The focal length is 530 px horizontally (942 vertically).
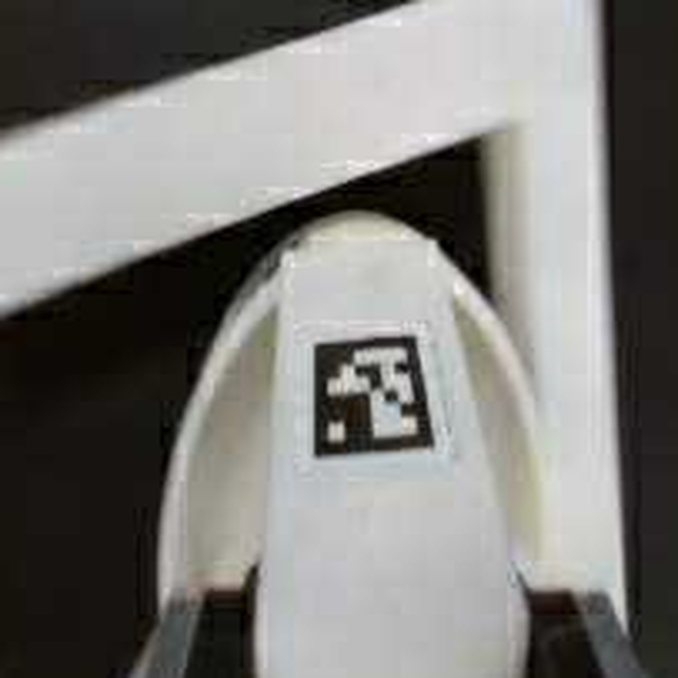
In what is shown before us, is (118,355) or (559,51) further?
(118,355)

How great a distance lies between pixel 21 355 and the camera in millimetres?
154

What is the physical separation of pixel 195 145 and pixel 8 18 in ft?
0.214

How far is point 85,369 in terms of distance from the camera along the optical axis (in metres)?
0.155

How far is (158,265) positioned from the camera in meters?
0.154

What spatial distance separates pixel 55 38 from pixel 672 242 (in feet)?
0.617

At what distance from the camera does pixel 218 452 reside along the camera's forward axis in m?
0.140

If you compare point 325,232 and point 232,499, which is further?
point 232,499

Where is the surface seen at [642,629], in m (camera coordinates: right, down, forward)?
(0.104, 0.056, 0.178)

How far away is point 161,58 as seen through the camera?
0.150 m

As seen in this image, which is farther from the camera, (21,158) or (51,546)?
(51,546)

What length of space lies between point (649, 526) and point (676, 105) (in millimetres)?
78

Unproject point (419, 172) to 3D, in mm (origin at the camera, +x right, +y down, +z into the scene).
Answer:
(24, -28, 157)

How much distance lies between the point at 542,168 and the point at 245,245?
0.083m

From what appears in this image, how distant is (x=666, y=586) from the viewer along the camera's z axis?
0.178 m

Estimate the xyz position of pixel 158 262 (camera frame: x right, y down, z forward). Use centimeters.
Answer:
(-5.2, -1.2, 15.4)

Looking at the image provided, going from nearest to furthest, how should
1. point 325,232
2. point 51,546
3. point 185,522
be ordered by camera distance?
point 325,232
point 185,522
point 51,546

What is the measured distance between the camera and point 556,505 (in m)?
0.143

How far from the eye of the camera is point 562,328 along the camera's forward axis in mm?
137

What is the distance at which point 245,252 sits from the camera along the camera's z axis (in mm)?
156

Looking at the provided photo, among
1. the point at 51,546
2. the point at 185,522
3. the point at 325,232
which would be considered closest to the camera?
the point at 325,232

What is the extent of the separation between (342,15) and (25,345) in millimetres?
105

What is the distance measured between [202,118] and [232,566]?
0.227 feet
